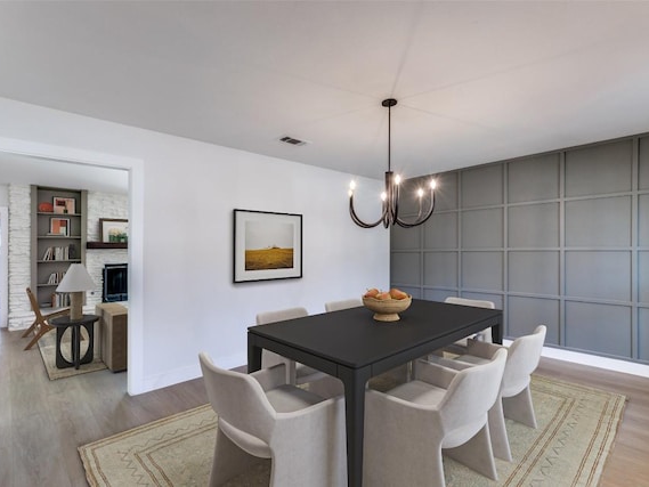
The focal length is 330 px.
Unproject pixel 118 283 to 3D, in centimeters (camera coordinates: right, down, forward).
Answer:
(-404, 78, 653)

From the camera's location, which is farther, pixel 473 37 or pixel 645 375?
pixel 645 375

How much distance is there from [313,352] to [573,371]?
3.33 m

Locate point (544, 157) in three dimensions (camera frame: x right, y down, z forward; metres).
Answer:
(2.65, -1.03, 4.04)

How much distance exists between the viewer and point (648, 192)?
3.37 meters

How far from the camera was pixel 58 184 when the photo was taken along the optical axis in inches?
222

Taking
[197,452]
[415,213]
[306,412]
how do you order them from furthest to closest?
[415,213]
[197,452]
[306,412]

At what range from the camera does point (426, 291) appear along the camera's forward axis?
5.20 m

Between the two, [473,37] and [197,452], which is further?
[197,452]

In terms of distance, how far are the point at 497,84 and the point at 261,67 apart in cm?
155

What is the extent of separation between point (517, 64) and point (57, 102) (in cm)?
316

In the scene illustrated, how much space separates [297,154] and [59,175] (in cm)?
376

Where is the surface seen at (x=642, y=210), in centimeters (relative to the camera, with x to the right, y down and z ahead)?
(323, -34, 341)

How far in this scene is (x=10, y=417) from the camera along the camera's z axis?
256 cm

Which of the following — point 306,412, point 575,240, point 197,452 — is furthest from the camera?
point 575,240

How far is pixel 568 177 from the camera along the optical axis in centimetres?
386

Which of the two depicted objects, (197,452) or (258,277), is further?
(258,277)

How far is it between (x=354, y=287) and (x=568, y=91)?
342cm

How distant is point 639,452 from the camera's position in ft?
7.08

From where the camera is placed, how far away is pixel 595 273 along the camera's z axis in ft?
12.1

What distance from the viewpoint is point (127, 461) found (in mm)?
2051

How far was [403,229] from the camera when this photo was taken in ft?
18.2

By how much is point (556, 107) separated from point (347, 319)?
2319 mm
